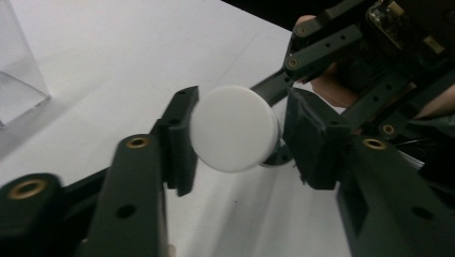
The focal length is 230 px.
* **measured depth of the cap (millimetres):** 89
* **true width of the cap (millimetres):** 34
